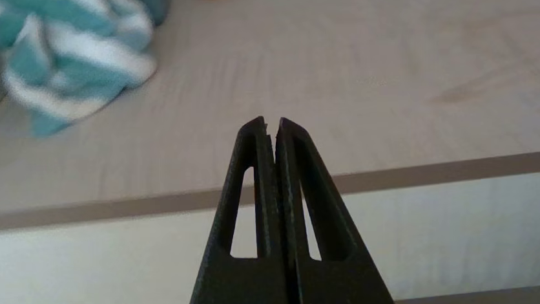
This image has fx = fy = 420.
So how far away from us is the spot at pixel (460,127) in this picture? 323 millimetres.
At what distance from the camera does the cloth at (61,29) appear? 376 millimetres.
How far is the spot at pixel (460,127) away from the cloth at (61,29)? 355 millimetres.
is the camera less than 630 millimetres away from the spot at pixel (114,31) Yes.
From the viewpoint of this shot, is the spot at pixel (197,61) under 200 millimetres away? No.
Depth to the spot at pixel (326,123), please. 339 millimetres.
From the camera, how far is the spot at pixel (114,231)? 293 millimetres.
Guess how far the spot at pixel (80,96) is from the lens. 378 millimetres.
